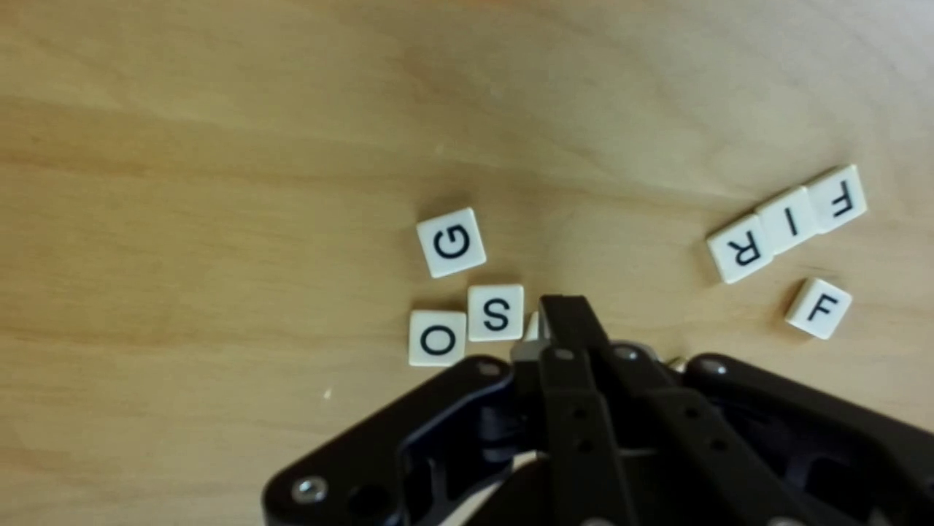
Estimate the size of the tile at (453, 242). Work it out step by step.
Real span ~ 1.9 cm
Opposite edges: (423, 252), (479, 234)
Apparent span = sqrt((479 - 423)**2 + (252 - 234)**2) = 59 px
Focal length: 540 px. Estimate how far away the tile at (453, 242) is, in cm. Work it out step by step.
Distance = focal length * real span / apparent span = 540 * 1.9 / 59 = 17.4 cm
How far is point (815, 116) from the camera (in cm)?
18.2
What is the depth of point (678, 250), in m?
0.19
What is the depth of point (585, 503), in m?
0.07
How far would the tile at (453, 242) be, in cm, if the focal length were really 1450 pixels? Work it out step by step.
Distance = focal length * real span / apparent span = 1450 * 1.9 / 59 = 46.7 cm
